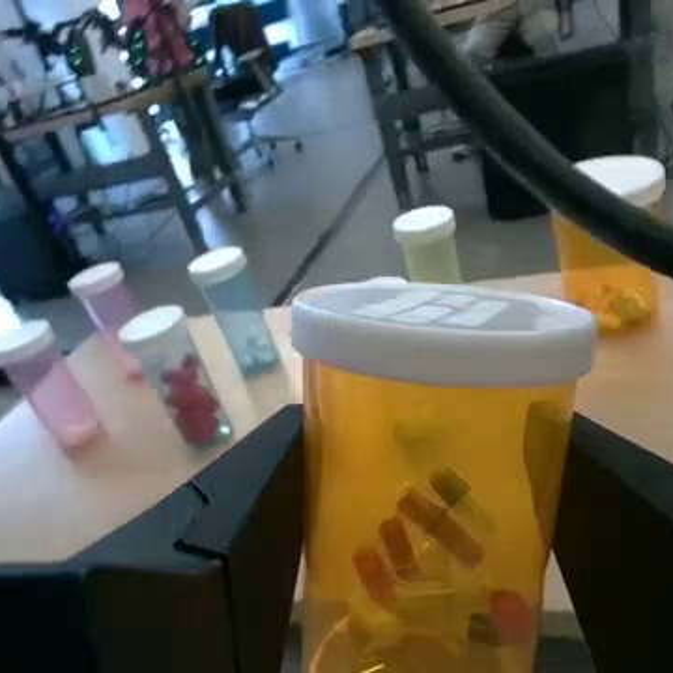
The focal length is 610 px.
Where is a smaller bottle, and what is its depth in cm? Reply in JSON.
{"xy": [425, 225], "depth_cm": 26.2}
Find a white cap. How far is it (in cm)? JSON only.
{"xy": [442, 335], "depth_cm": 7.4}
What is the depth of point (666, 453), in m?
0.202
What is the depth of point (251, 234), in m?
3.043
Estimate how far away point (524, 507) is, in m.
0.083
